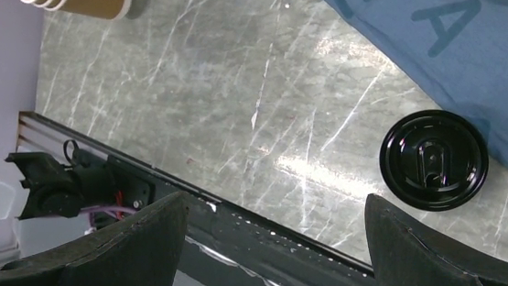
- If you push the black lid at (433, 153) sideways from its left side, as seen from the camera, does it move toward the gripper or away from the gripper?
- Away from the gripper.
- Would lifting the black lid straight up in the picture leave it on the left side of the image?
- No.
